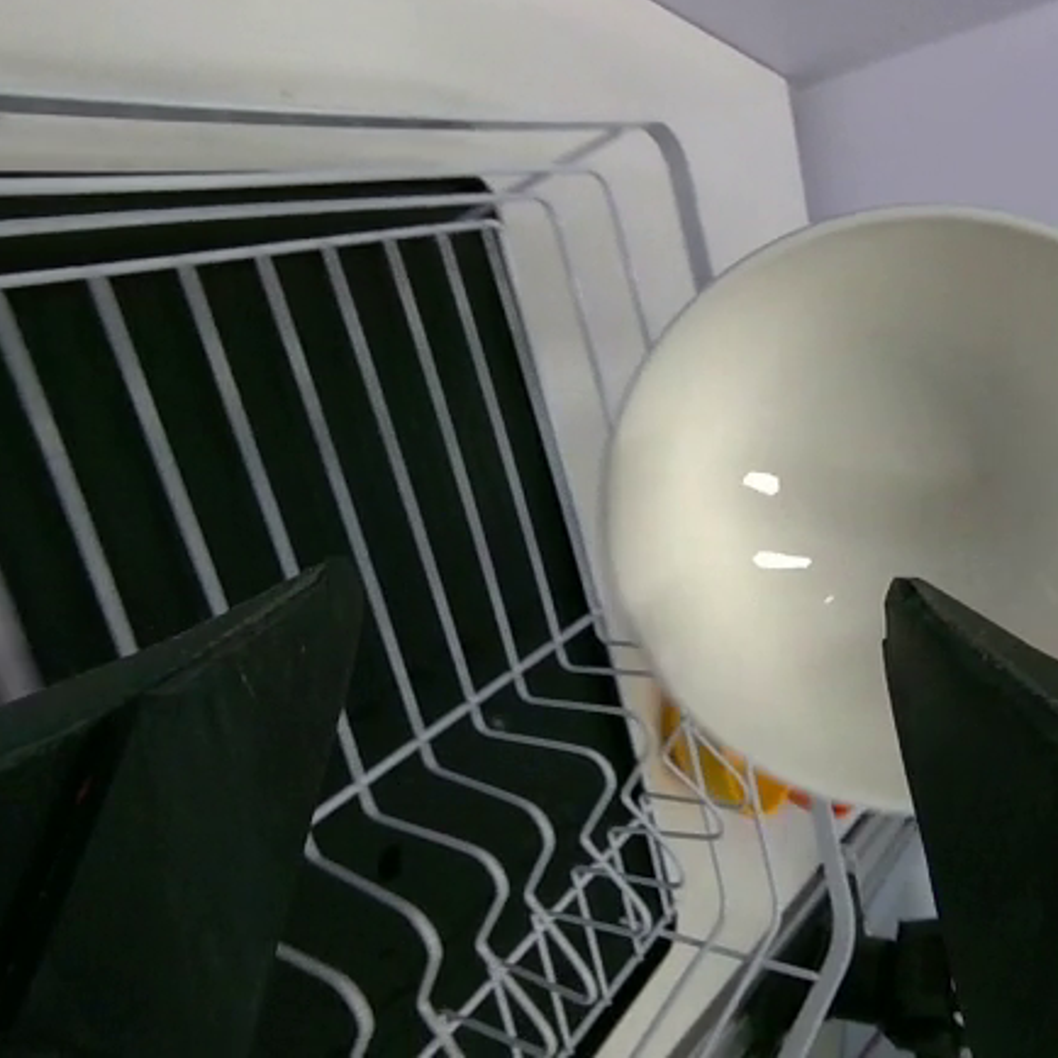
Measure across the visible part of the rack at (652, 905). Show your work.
Physical span ≈ 39.3 cm
Edges: (392, 118), (392, 1012)
Span in pixels = 1012 - 118 = 894 px
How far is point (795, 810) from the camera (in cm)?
77.0
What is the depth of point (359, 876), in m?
0.34
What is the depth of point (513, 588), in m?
0.42
